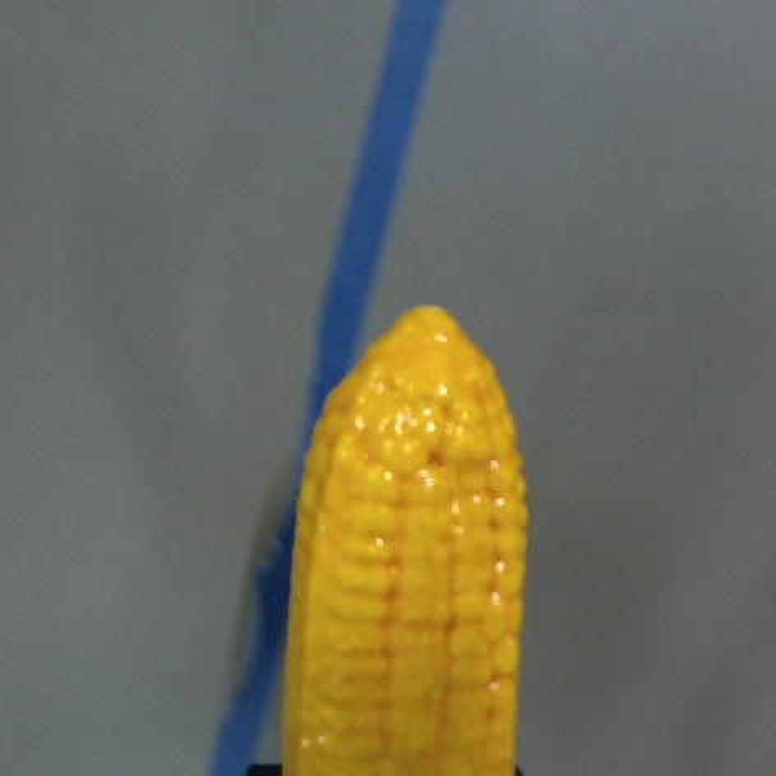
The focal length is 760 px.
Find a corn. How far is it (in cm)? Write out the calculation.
Pixel: (411, 510)
Endpoints: (297, 545), (524, 556)
Size in pixels = √((524 − 297)² + (556 − 545)²) = 227 px
Actual size ≈ 3.6 cm
Distance = focal length × actual size ÷ size in pixels = 760 × 3.6 ÷ 227 = 12.1 cm
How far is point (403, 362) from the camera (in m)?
0.125
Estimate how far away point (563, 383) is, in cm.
16.9
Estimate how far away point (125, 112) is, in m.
0.166
